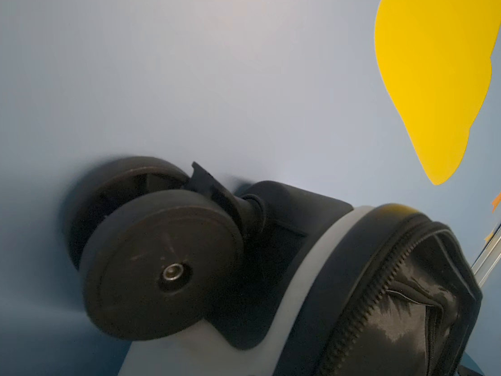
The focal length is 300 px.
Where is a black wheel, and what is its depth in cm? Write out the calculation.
Pixel: (158, 261)
Edges: (101, 222), (209, 306)
Span in pixels = √((209 - 101)² + (306 - 222)²) = 137 px
Actual span ≈ 4.7 cm
Distance from the camera = focal length × actual span / span in pixels = 300 × 4.7 / 137 = 10.3 cm
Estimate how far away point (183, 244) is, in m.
0.10
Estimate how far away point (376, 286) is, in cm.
9.0
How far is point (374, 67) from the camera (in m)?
0.19
